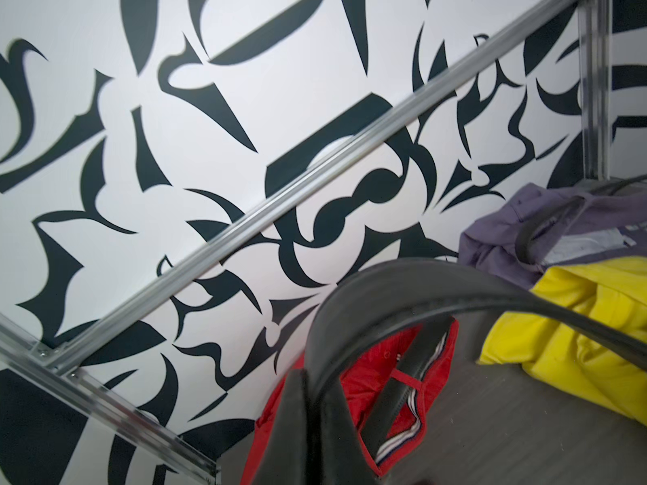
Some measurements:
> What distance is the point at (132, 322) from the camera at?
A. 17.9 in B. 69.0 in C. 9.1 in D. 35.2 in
A.
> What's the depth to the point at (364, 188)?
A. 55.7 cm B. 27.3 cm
A.
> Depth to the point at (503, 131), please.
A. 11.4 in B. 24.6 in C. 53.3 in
B.
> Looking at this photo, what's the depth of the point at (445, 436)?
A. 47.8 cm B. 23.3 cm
A.
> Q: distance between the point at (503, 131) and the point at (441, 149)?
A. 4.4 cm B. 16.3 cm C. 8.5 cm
B.
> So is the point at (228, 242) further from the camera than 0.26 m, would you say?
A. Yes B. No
A.
